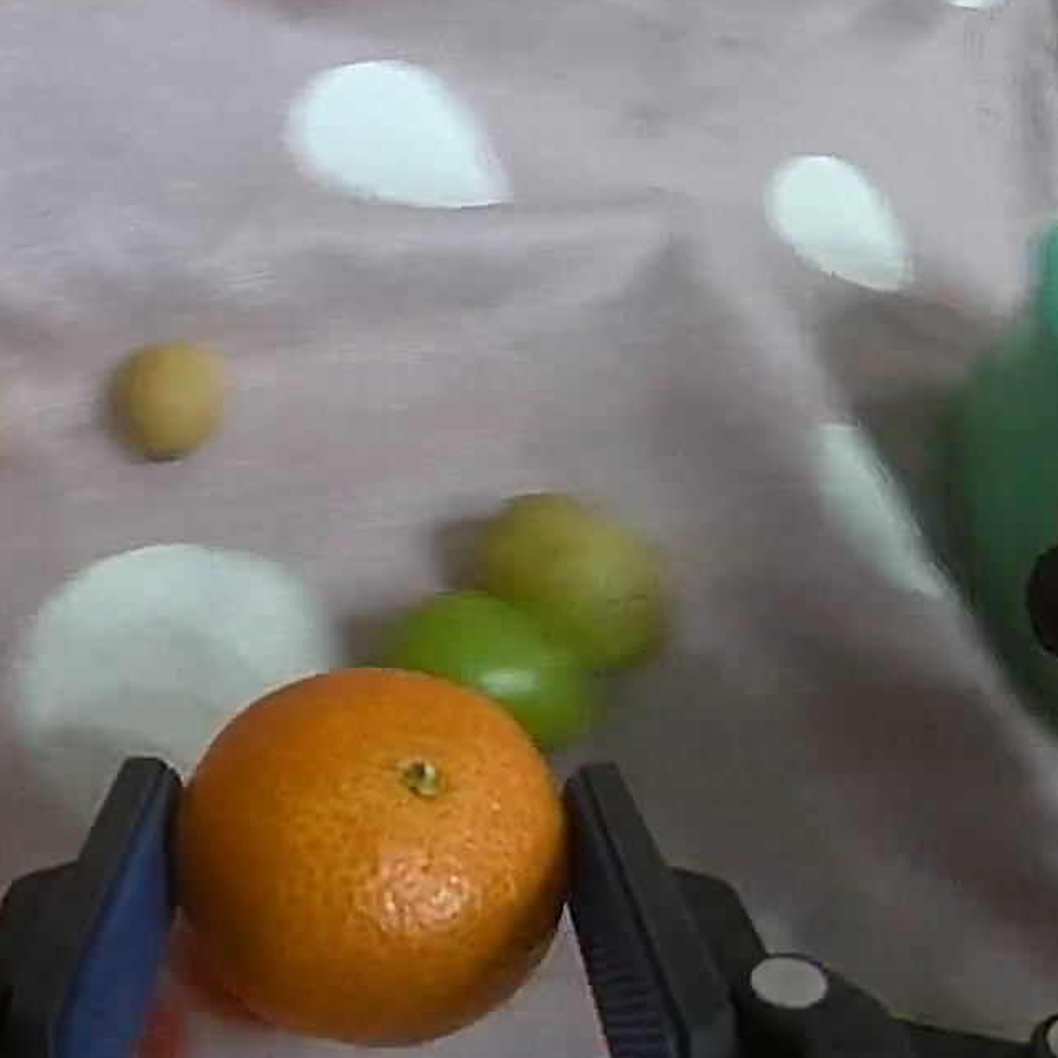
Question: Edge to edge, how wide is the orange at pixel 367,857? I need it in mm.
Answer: The orange at pixel 367,857 has a width of 42 millimeters.

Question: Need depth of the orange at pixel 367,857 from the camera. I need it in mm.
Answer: The range from the camera to the orange at pixel 367,857 is 96 millimeters.

